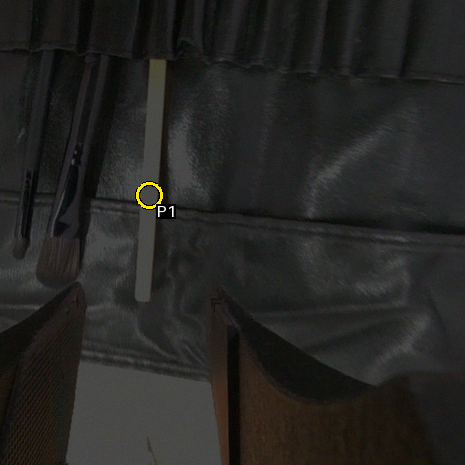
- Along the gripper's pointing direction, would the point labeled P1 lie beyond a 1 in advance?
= Yes
